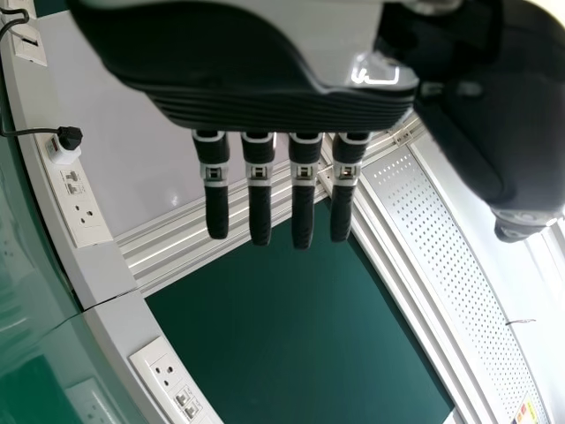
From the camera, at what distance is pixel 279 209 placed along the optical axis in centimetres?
64.4
